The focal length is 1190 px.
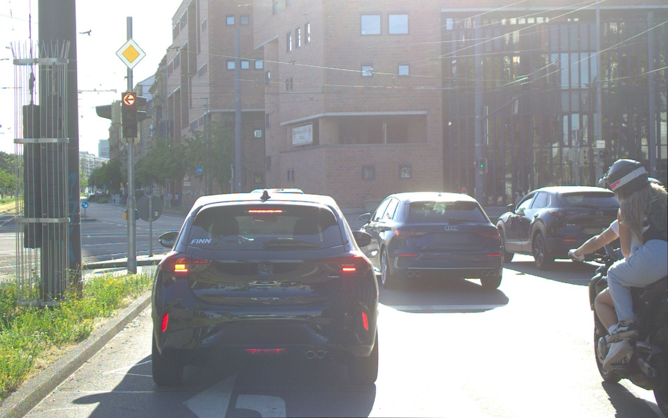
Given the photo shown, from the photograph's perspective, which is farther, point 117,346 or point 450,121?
point 450,121

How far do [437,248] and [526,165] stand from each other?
60.5 m

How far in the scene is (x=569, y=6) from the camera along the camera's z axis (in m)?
77.4

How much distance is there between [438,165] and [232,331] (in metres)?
70.0

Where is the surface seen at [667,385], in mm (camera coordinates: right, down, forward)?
(2206, 1174, 7822)

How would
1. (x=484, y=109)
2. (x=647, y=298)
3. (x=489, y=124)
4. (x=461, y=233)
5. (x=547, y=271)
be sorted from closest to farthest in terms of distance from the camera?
(x=647, y=298) < (x=461, y=233) < (x=547, y=271) < (x=489, y=124) < (x=484, y=109)

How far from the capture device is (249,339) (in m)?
8.53

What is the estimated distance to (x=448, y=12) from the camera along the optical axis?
77636 millimetres

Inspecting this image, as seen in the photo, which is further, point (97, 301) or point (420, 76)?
point (420, 76)

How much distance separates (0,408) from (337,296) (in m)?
2.42

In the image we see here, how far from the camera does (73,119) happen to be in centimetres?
1365

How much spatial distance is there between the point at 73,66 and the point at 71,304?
2.71 metres

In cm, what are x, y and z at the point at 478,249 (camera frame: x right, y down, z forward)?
(206, 62, 1670)

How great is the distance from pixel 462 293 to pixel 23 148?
677 cm

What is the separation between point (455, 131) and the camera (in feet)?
257

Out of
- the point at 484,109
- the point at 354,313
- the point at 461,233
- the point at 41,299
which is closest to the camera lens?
the point at 354,313

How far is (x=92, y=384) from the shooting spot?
9.16 meters

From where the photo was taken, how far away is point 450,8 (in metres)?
77.6

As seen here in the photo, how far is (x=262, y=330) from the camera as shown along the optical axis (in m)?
8.43

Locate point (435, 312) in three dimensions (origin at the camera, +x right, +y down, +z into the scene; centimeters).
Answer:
(127, 131, 1460)

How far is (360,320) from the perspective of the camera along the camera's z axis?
8.54 m

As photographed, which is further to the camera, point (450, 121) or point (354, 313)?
point (450, 121)

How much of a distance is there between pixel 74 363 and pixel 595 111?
68.3 m
